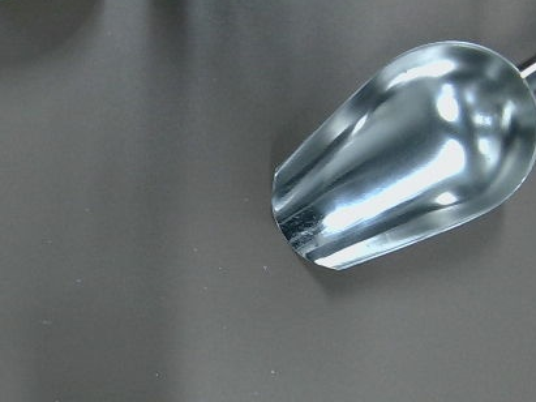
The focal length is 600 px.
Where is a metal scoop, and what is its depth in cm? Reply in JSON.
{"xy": [432, 145], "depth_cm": 33.6}
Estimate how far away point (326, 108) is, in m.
0.370
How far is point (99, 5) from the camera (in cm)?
38.1
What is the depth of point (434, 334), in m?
0.359
